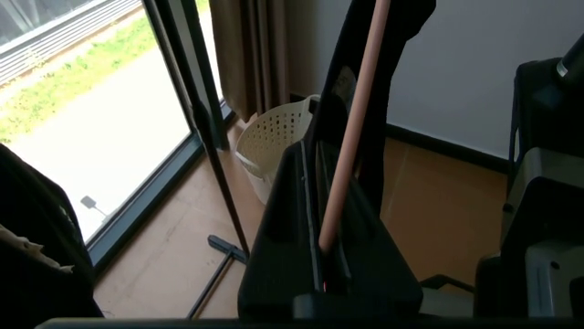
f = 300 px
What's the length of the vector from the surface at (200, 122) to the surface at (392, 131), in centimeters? The surface at (392, 131) lies at a distance from the surface at (200, 122) of about 127.5 centimeters.
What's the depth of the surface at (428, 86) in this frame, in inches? From the lens, the surface at (428, 86) is about 53.4 inches away.
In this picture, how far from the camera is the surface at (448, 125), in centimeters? In camera coordinates, the surface at (448, 125) has a depth of 146.2 centimeters.
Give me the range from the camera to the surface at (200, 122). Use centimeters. In camera coordinates, the surface at (200, 122) has a depth of 57.2 centimeters.
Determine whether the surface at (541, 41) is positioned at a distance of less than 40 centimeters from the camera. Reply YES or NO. NO
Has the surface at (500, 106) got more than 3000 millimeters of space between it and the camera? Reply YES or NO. NO
